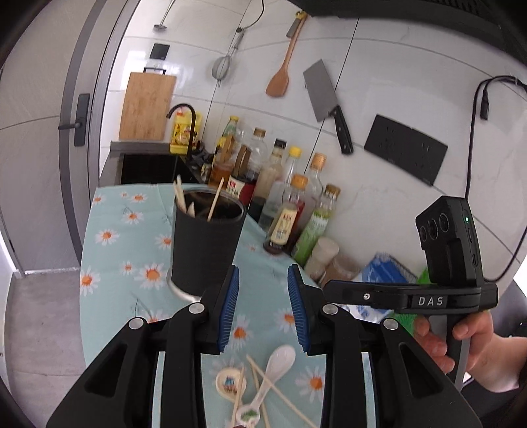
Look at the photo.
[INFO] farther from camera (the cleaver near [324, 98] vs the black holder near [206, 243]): The cleaver.
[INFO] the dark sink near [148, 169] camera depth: 90.6 centimetres.
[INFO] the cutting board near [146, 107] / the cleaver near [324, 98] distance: 85.6 centimetres.
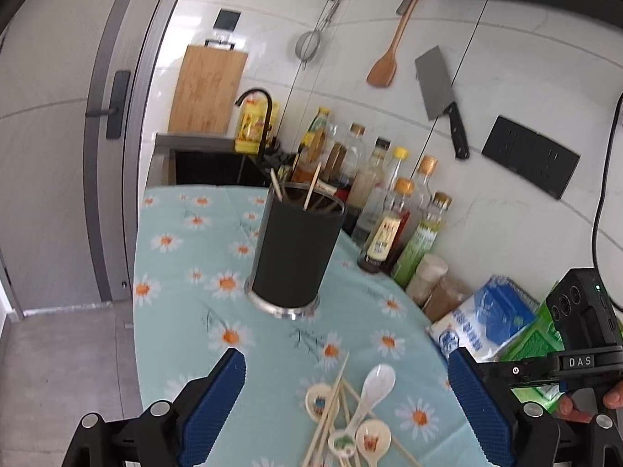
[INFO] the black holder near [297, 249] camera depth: 34.2 centimetres.
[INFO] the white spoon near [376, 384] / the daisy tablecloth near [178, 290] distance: 30.2 centimetres.
